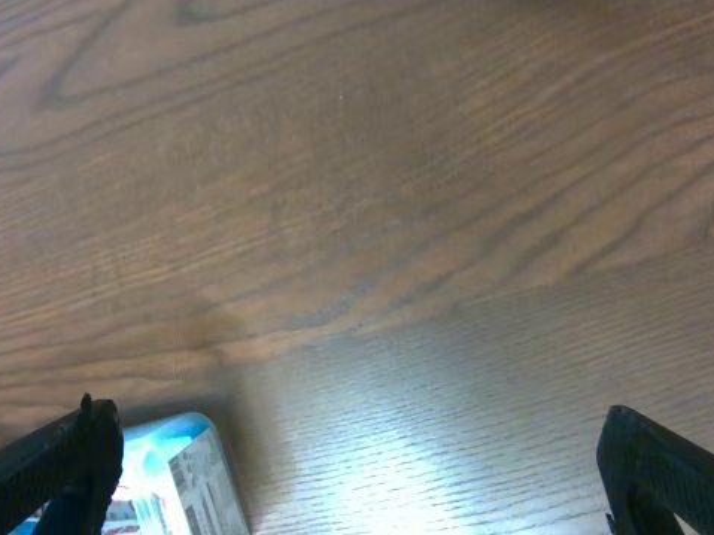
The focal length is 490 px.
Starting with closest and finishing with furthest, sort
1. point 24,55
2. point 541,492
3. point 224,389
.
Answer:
1. point 541,492
2. point 224,389
3. point 24,55

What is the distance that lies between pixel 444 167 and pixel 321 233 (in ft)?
0.31

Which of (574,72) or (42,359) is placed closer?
(574,72)

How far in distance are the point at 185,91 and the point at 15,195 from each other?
0.581 ft

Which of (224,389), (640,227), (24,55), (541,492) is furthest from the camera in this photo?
(24,55)

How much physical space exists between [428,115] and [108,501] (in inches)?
10.89

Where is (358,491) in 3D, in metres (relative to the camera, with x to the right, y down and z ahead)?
(0.001, 0.156, 0.337)

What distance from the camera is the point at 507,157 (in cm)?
30.0

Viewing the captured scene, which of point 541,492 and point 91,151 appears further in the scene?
point 91,151

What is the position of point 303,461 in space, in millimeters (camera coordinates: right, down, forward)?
(-38, 139, 347)

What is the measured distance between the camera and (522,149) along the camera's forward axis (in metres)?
0.30

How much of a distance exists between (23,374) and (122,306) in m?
0.12

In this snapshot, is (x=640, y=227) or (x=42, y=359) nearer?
(x=640, y=227)

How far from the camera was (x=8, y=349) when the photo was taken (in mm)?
409

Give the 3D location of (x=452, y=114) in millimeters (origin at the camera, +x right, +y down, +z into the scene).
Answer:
(61, -98, 306)

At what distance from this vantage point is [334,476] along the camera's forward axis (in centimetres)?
34.1

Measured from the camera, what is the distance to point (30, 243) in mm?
396

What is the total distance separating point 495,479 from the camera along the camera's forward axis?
1.028 ft

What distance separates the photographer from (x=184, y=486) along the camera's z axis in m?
0.31

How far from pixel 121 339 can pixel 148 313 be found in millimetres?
33

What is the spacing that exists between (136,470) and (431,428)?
7.92 inches

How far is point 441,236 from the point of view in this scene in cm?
31.3

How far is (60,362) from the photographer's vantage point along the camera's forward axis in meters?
0.40
